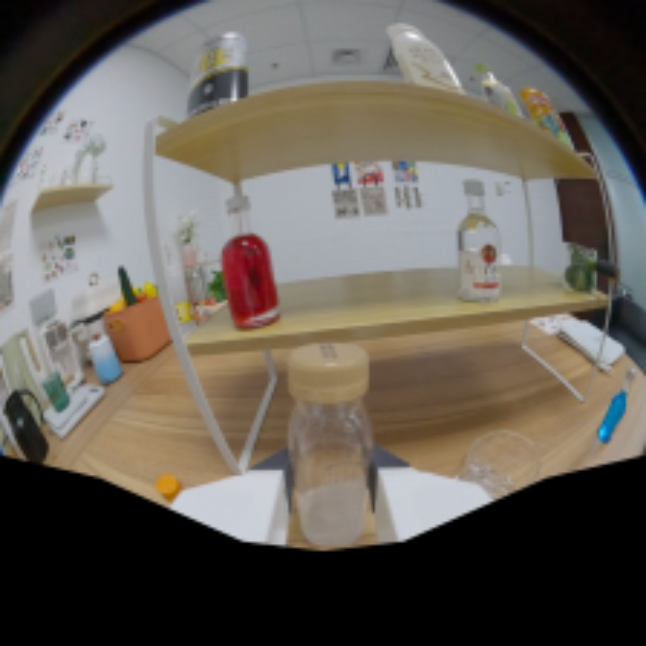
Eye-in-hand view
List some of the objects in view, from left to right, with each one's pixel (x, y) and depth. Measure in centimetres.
- orange planter box: [136, 333], 51.0 cm
- orange bottle cap: [168, 485], 11.0 cm
- red liquid bottle: [246, 258], 16.5 cm
- wooden two-tier shelf: [307, 125], 15.8 cm
- clear glass liquor bottle: [480, 243], 15.3 cm
- clear glass bowl: [503, 462], 14.0 cm

